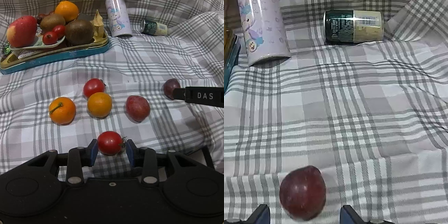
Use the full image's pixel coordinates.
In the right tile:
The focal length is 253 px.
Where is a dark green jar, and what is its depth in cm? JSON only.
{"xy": [354, 27], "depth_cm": 36.2}
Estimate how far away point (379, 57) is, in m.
0.341
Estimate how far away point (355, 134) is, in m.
0.260
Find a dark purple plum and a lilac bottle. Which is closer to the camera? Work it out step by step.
Dark purple plum: at (303, 192), depth: about 19.4 cm
Lilac bottle: at (261, 15), depth: about 33.4 cm
Comparison: 19.4 < 33.4
Answer: dark purple plum
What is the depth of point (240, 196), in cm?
22.6
